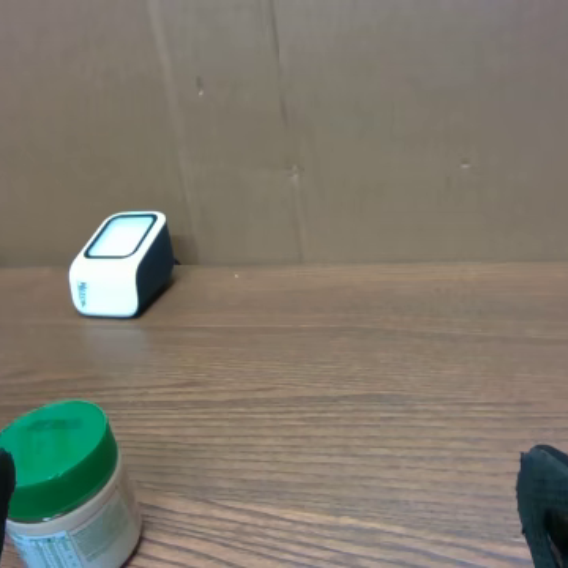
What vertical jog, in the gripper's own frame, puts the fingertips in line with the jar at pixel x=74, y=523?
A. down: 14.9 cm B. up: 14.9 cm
A
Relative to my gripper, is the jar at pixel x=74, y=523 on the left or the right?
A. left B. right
A
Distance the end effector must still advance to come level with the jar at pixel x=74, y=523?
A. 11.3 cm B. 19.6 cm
A
